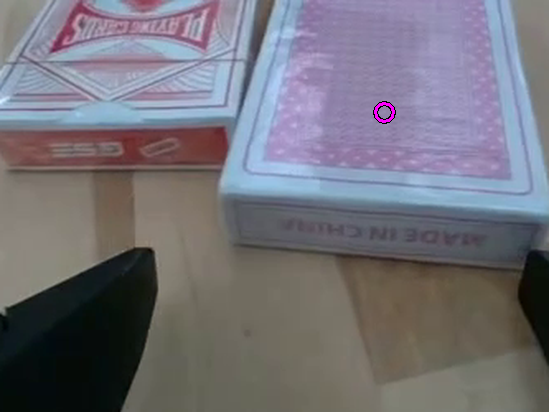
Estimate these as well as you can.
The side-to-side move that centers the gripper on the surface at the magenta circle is 10 millimetres right.
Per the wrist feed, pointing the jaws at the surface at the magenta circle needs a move up.
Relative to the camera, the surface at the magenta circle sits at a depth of 122 millimetres.
